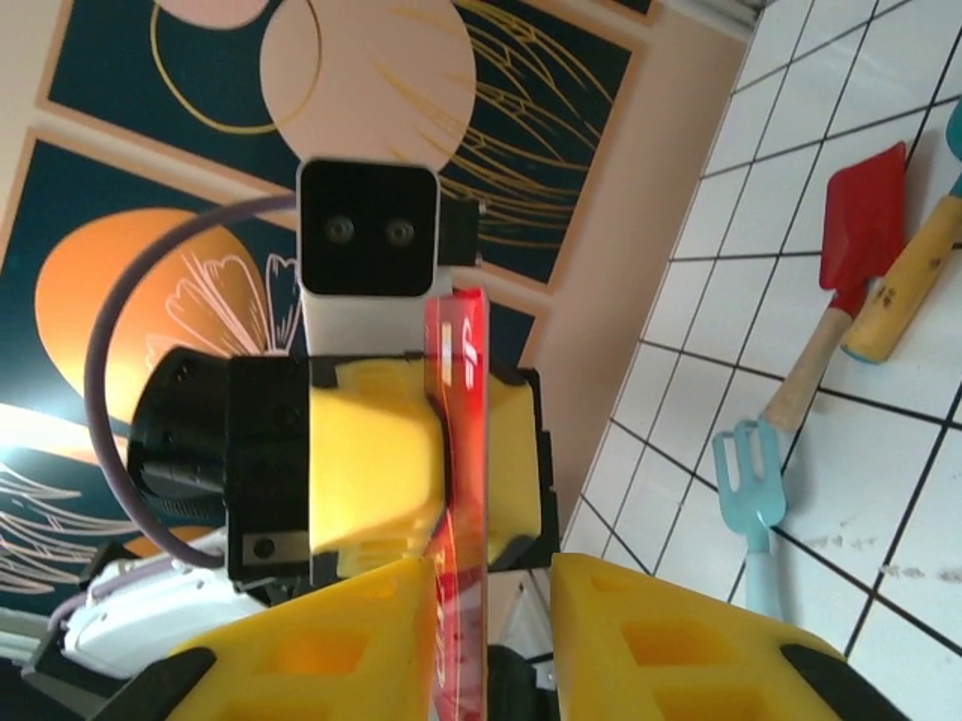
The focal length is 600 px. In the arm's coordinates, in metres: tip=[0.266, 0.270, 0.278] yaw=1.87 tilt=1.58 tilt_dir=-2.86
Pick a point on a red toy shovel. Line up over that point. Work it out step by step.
Red toy shovel: at (865, 233)
Spot straight below the gripper: right of the image
Offset right in the image: about 0.079 m (as if seen from straight overhead; perspective puts the point's pixel left of the landing spot)
Offset up in the image: about 0.325 m
Image right, in the arm's axes = (cos(yaw), sin(yaw)) = (cos(1.87), sin(1.87)) = (-0.295, 0.956)
Image up, in the arm's axes = (-sin(yaw), cos(yaw)) = (-0.956, -0.295)
Move = offset right * image right + offset up * image up = 0.079 * (-0.295, 0.956) + 0.325 * (-0.956, -0.295) = (-0.334, -0.020) m
Goal = tip + move = (0.266, 0.270) + (-0.334, -0.020) = (-0.068, 0.250) m
Distance to move = sqrt((-0.334)^2 + (-0.020)^2) = 0.335 m
Lined up before the move (within 0.02 m)? 0.335 >= 0.02, so no
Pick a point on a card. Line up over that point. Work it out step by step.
Card: at (459, 451)
Spot straight below the gripper: right of the image
Offset right in the image: about 0.011 m (as if seen from straight overhead; perspective puts the point's pixel left of the landing spot)
Offset up in the image: about 0.015 m
Image right, in the arm's axes = (cos(yaw), sin(yaw)) = (cos(1.87), sin(1.87)) = (-0.295, 0.956)
Image up, in the arm's axes = (-sin(yaw), cos(yaw)) = (-0.956, -0.295)
Move = offset right * image right + offset up * image up = 0.011 * (-0.295, 0.956) + 0.015 * (-0.956, -0.295) = (-0.018, 0.006) m
Goal = tip + move = (0.266, 0.270) + (-0.018, 0.006) = (0.248, 0.276) m
Distance to move = sqrt((-0.018)^2 + 0.006^2) = 0.019 m
Lined up before the move (within 0.02 m)? 0.019 < 0.02, so yes
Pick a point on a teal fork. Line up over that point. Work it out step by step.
Teal fork: at (752, 481)
Spot straight below the gripper: right of the image
Offset right in the image: about -0.091 m
Offset up in the image: about 0.260 m
Image right, in the arm's axes = (cos(yaw), sin(yaw)) = (cos(1.87), sin(1.87)) = (-0.295, 0.956)
Image up, in the arm's axes = (-sin(yaw), cos(yaw)) = (-0.956, -0.295)
Move = offset right * image right + offset up * image up = -0.091 * (-0.295, 0.956) + 0.260 * (-0.956, -0.295) = (-0.222, -0.164) m
Goal = tip + move = (0.266, 0.270) + (-0.222, -0.164) = (0.044, 0.106) m
Distance to move = sqrt((-0.222)^2 + (-0.164)^2) = 0.276 m
Lined up before the move (within 0.02 m)? 0.276 >= 0.02, so no
